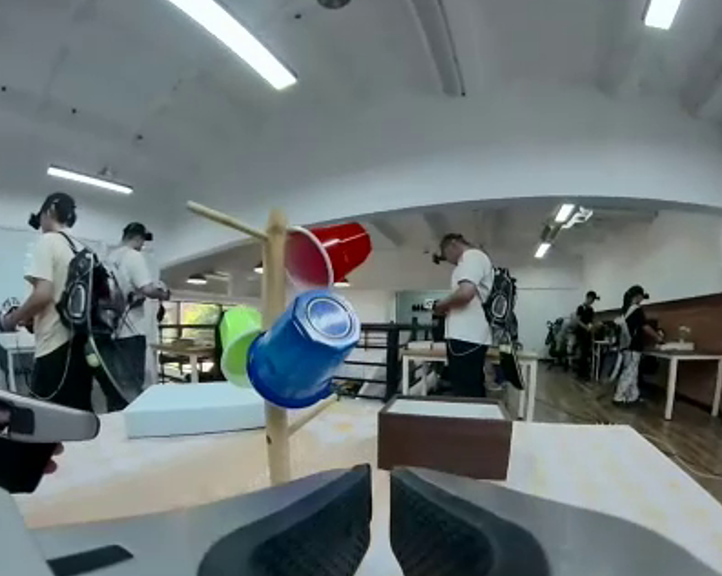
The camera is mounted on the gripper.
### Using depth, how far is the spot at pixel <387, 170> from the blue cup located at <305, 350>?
about 317 cm

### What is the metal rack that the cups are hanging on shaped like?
The rack is wooden, not metal; it's a post with pegs.

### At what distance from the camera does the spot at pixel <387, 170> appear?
about 301 cm

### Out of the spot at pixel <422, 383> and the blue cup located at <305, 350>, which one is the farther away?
the spot at pixel <422, 383>

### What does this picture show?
A gripper faces a wooden stand with colorful cups hanging on it, on a table in a large room where several people wearing headgear stand at other tables.

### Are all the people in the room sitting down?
No, they are standing.

